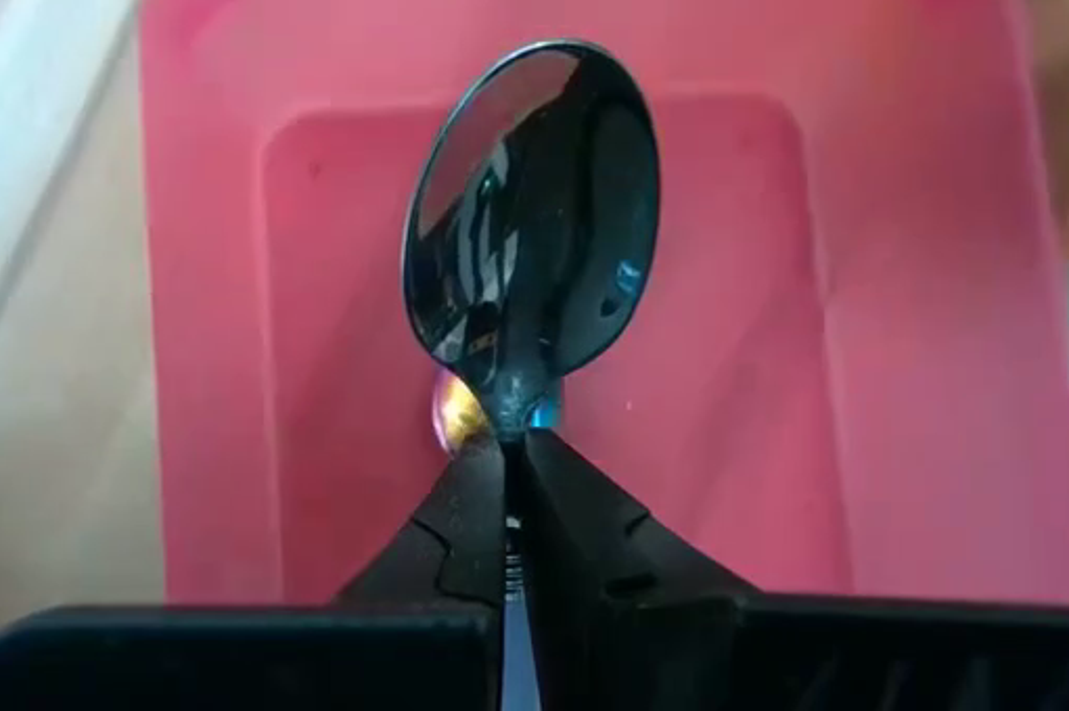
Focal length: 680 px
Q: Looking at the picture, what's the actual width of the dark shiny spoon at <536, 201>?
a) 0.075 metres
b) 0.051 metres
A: b)
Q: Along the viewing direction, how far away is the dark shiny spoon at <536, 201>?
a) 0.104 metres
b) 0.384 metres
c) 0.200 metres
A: a)
